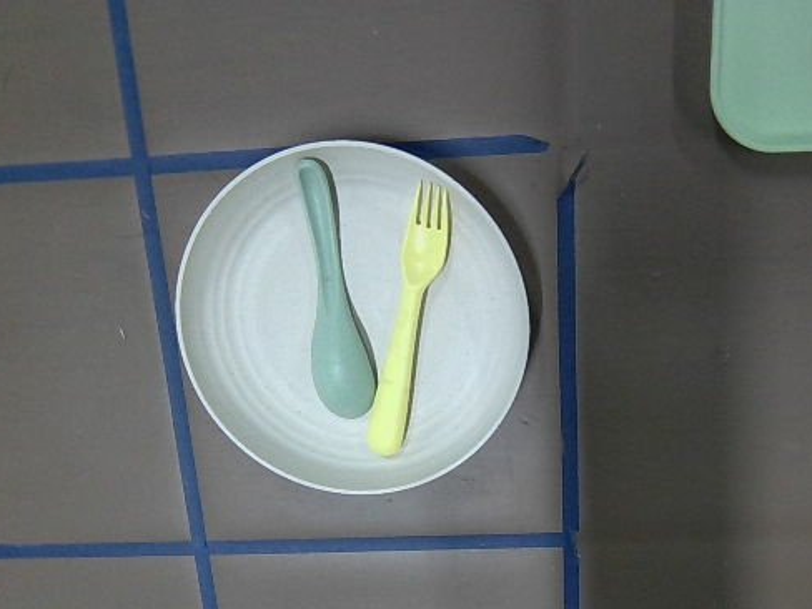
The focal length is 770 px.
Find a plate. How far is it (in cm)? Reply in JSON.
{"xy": [248, 265], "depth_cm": 44.9}
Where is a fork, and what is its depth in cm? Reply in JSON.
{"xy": [426, 242], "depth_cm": 43.4}
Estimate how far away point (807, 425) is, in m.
0.459
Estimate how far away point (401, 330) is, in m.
0.448
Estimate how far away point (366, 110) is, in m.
0.428
